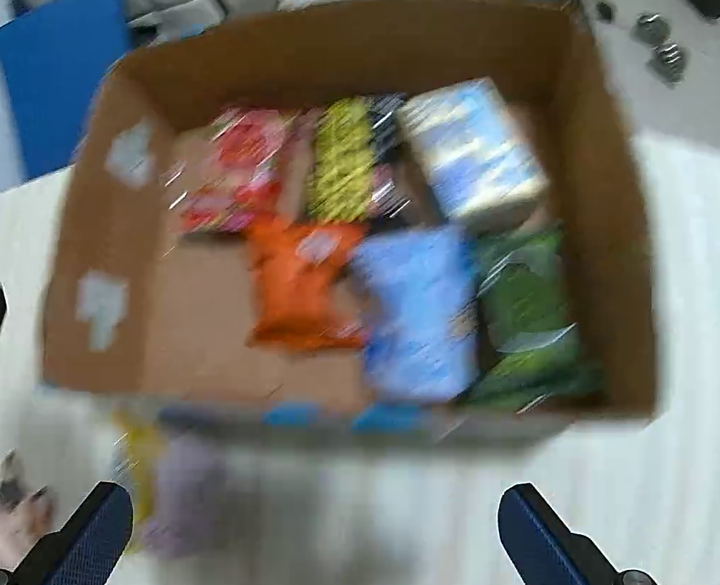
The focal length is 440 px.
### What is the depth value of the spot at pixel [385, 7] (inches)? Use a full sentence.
From where the picture was taken, the spot at pixel [385, 7] is about 10.3 in away.

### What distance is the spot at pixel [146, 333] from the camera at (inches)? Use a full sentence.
In camera coordinates, the spot at pixel [146, 333] has a depth of 13.0 in.

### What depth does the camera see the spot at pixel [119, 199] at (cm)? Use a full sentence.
The camera is separated from the spot at pixel [119, 199] by 30.7 cm.

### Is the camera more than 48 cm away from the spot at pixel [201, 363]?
No

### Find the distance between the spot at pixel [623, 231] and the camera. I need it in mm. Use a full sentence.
The spot at pixel [623, 231] appears at a camera distance of 221 mm.

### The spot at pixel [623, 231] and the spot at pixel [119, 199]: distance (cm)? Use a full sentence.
A straight line from the spot at pixel [623, 231] to the spot at pixel [119, 199] would be 35.2 cm long.

